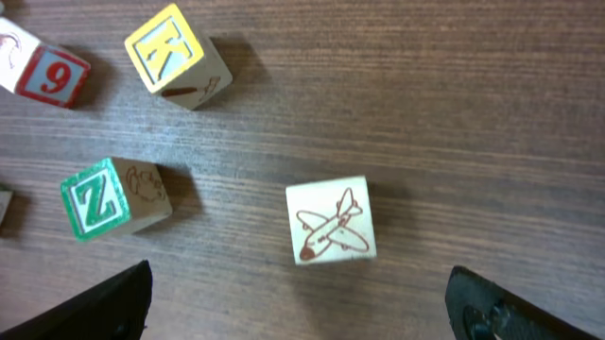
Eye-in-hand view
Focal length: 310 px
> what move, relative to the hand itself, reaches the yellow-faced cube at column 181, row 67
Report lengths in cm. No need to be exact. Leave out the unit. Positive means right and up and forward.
(-5, 6, 6)
